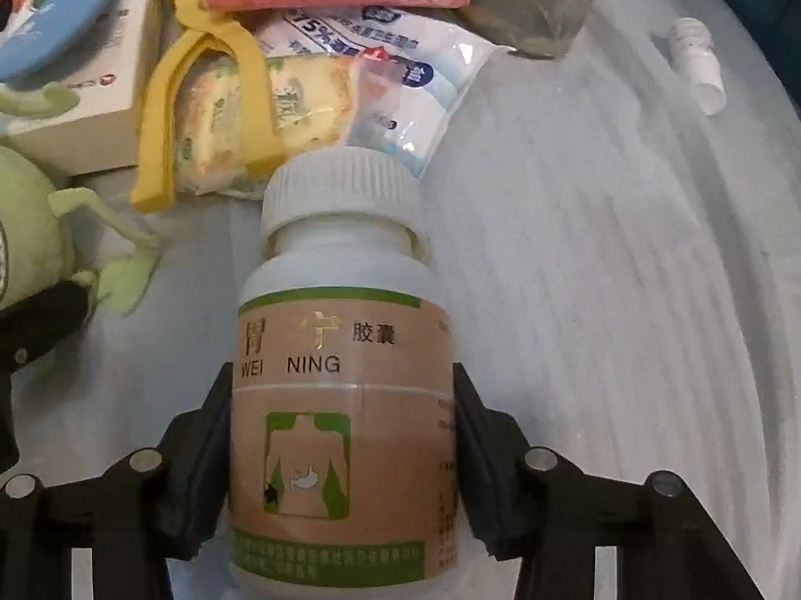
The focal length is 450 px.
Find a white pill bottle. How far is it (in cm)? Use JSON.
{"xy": [342, 399], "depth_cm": 8.0}
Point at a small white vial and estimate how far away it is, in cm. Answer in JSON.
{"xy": [697, 66], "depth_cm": 14.6}
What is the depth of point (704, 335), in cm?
11.8
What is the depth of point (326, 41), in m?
0.176
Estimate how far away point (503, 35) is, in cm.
17.2
